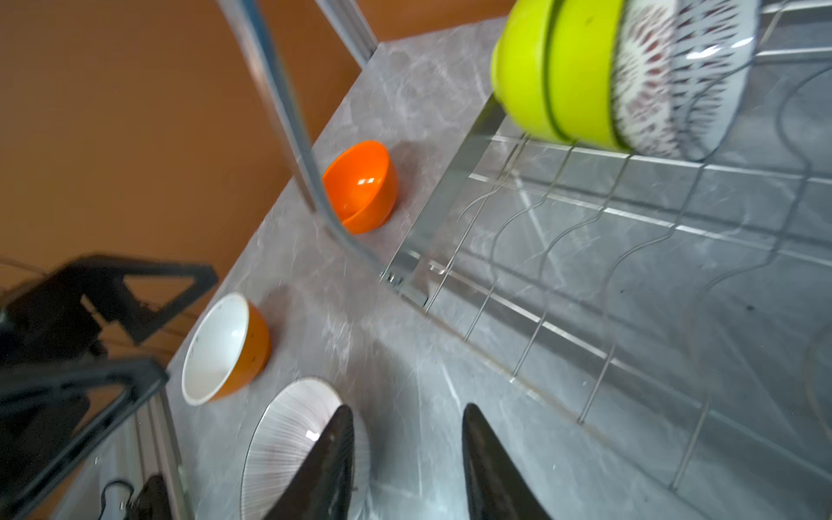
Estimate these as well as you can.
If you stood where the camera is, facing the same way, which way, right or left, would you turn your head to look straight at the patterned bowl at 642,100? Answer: right
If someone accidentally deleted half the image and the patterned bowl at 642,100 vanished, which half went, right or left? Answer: right
